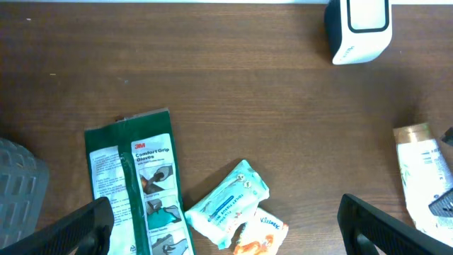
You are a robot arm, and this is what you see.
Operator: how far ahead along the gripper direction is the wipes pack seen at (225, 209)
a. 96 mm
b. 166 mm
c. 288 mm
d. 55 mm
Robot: b
